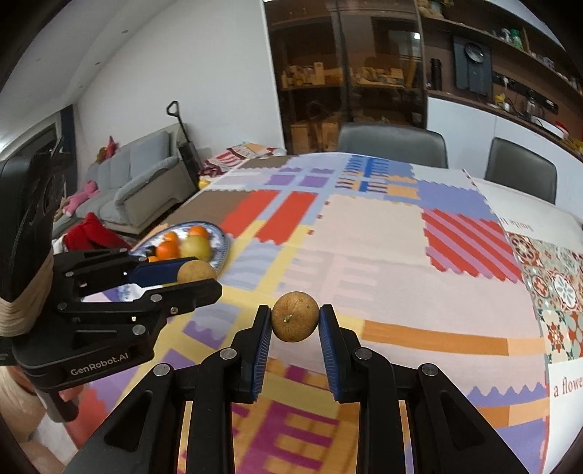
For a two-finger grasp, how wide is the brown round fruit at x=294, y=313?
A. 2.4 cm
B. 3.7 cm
A
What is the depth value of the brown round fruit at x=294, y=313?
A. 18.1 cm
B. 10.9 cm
B
